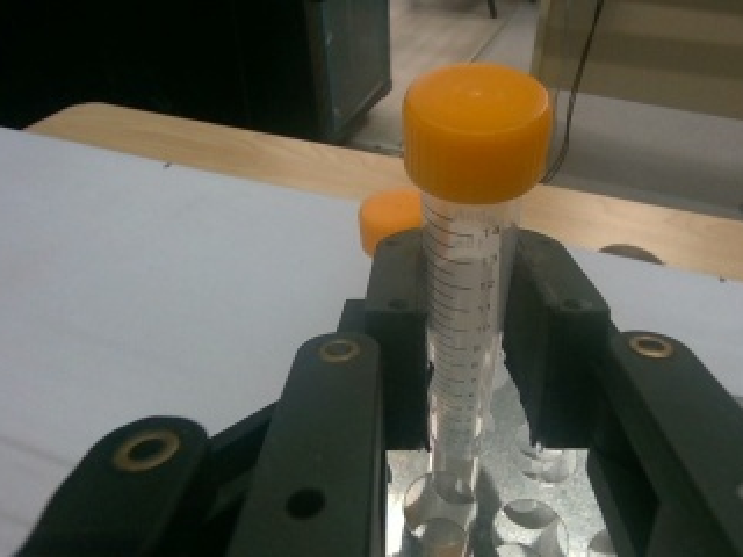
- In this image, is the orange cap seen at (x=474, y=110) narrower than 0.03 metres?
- Yes
